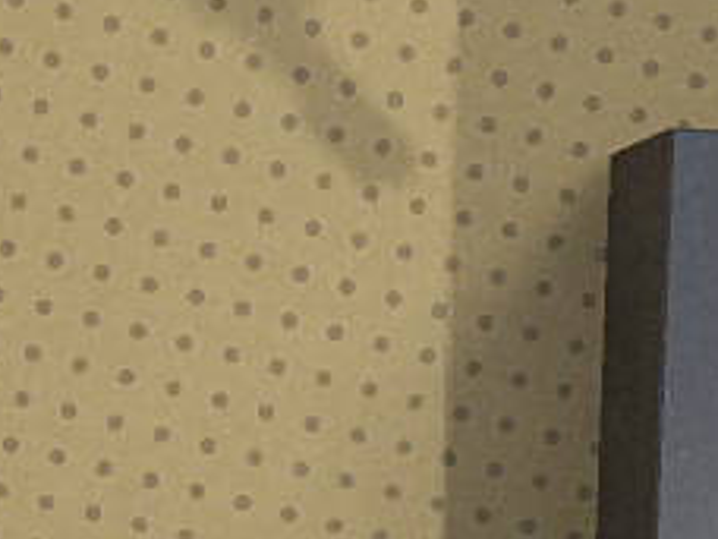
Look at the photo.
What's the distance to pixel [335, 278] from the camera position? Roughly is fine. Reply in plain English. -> Pixel [335, 278] has a depth from the camera of 10in.
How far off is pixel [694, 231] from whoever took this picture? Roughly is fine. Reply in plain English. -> Pixel [694, 231] sits 7in from the camera.
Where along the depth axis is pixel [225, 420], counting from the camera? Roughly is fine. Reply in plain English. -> The z-distance from the camera to pixel [225, 420] is 10in.
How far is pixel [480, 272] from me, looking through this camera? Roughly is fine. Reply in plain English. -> In this image, the depth of pixel [480, 272] is roughly 10in.
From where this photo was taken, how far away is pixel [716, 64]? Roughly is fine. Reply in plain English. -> The distance from the camera to pixel [716, 64] is 10in.
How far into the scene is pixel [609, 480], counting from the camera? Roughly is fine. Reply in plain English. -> Relative to the camera, pixel [609, 480] sits at a depth of 9in.
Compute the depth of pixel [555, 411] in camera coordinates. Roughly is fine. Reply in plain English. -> The distance between the camera and pixel [555, 411] comes out to 10in.
